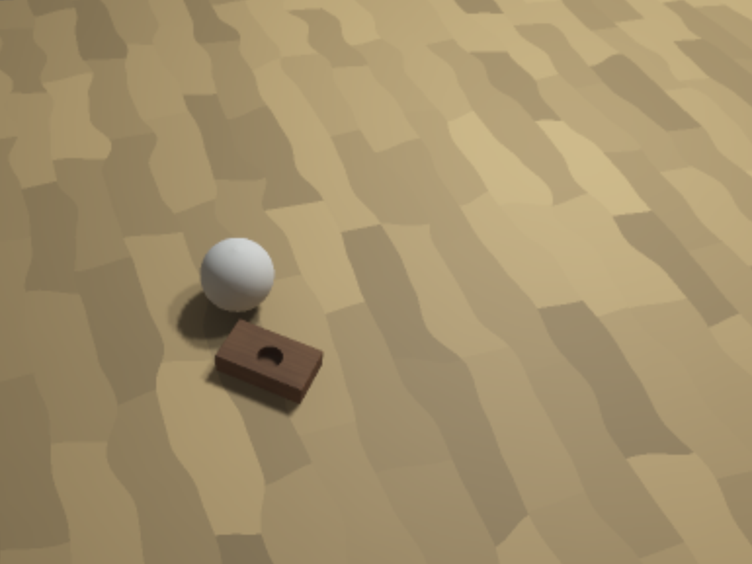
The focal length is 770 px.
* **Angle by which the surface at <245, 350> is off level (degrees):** 1°
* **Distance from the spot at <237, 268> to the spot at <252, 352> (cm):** 6.1 centimeters
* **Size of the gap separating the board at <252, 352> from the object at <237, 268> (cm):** 0.8 centimeters
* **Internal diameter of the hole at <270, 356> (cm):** 1.9 centimeters
